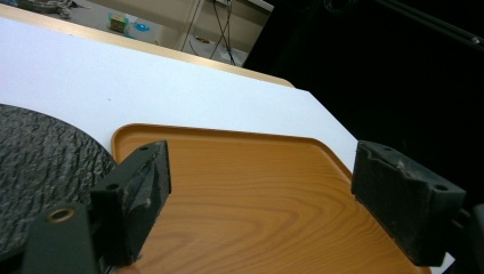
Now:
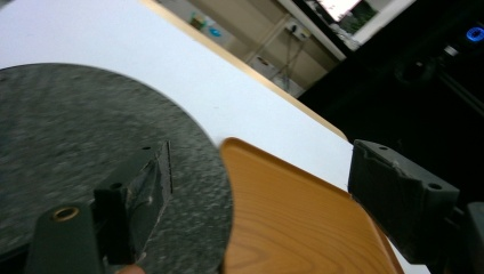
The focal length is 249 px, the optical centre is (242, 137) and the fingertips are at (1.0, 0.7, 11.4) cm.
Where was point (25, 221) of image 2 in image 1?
out of view
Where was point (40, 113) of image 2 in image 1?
out of view
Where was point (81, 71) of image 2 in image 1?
out of view
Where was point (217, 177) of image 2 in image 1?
[104, 174]
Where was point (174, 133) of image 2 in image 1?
[37, 143]
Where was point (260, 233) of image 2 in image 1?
[183, 214]
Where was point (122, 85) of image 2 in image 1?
out of view
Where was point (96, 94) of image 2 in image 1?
out of view
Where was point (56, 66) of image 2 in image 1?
out of view
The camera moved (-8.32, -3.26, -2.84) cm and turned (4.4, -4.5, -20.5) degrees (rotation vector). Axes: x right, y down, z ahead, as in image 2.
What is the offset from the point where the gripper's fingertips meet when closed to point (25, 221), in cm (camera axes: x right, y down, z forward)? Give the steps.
In image 1: out of view, so can't triangulate
Depth ≈ 13.9 cm
Right of the camera = (x − centre x) × depth ÷ focal length = (25 − 242) × 13.9 ÷ 249 = -12.1 cm
Down from the camera = (y − centre y) × depth ÷ focal length = (221 − 137) × 13.9 ÷ 249 = 4.7 cm
Offset = (right, down, depth) − fingertips = (-12.1, 4.7, 13.9) − (1.0, 0.7, 11.4) = (-13.1, 4.0, 2.5) cm
Would closing now pinch that exact spot? no
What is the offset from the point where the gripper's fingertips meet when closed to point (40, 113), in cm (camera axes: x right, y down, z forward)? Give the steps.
In image 1: out of view, so can't triangulate
Depth ≈ 17.7 cm
Right of the camera = (x − centre x) × depth ÷ focal length = (40 − 242) × 17.7 ÷ 249 = -14.4 cm
Down from the camera = (y − centre y) × depth ÷ focal length = (113 − 137) × 17.7 ÷ 249 = -1.7 cm
Offset = (right, down, depth) − fingertips = (-14.4, -1.7, 17.7) − (1.0, 0.7, 11.4) = (-15.4, -2.4, 6.3) cm
Would closing now pinch that exact spot? no
